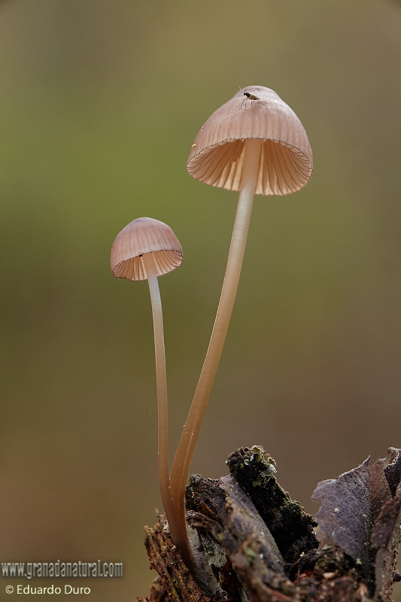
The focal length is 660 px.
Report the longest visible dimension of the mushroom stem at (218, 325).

5 cm

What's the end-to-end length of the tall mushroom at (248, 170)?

6 cm

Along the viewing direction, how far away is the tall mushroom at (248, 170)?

9 cm

